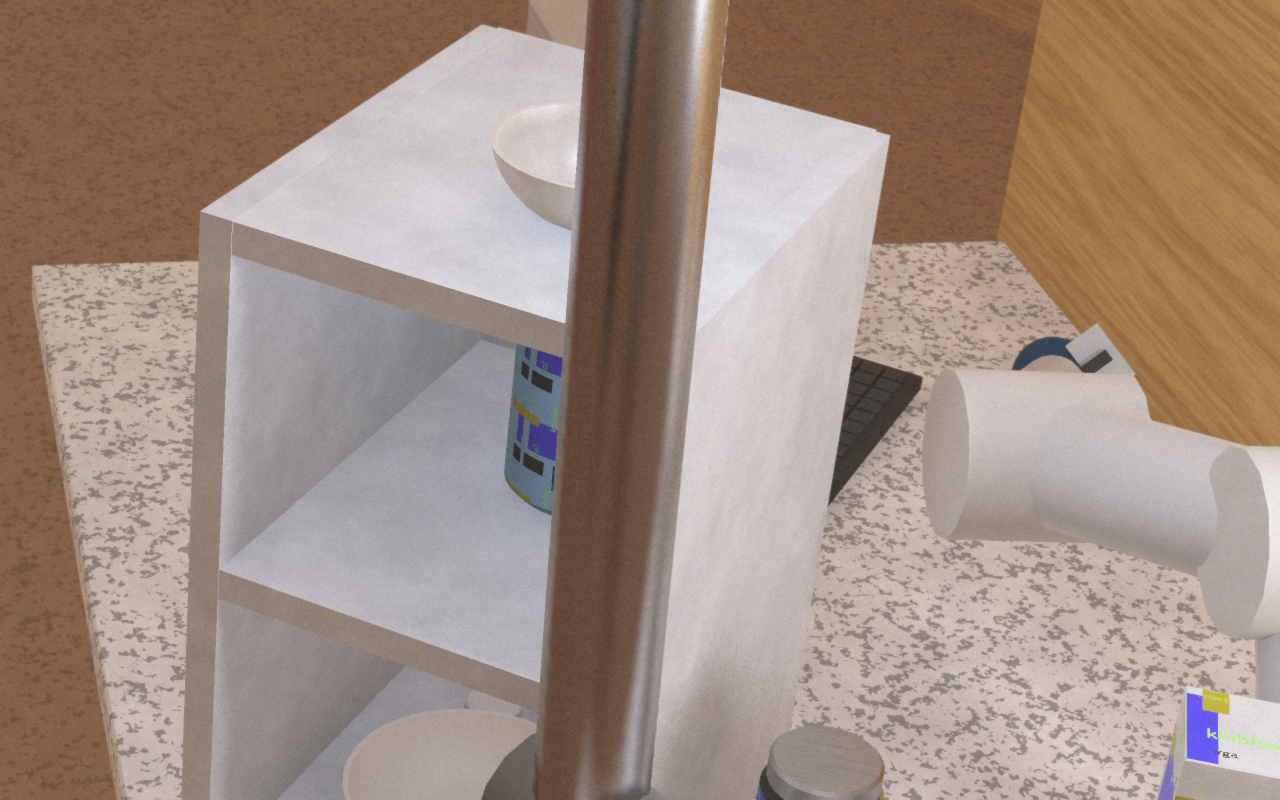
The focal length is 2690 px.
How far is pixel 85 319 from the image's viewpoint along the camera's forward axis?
2.02m

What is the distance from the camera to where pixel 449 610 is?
1361 millimetres

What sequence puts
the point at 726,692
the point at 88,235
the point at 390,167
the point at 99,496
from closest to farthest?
the point at 390,167, the point at 726,692, the point at 99,496, the point at 88,235

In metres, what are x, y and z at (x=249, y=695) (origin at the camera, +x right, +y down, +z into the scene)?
(-0.210, 0.159, 1.450)

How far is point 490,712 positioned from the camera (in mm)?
1565

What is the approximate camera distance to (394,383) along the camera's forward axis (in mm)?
1510

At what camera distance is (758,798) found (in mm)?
1411

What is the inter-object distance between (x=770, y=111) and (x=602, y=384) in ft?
1.29

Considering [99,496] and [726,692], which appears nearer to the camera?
[726,692]

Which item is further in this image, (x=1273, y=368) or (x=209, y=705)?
(x=1273, y=368)

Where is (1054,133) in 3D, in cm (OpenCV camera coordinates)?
(34.1, -21.9, 221.7)

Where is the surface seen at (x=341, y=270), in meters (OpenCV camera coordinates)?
(-0.140, -0.061, 1.260)

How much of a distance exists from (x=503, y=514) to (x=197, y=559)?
6.70 inches

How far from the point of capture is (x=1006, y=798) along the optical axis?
1.63 m

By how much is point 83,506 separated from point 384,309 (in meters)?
0.42

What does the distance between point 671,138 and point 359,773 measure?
0.59m

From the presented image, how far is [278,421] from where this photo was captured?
1.38 metres

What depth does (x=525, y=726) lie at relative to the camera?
1.56 metres

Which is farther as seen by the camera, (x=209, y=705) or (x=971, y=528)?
(x=971, y=528)

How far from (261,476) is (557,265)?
0.22 meters

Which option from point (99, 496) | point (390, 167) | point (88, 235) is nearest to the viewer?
point (390, 167)

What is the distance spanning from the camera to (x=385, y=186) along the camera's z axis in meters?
1.32

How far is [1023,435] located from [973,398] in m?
0.04
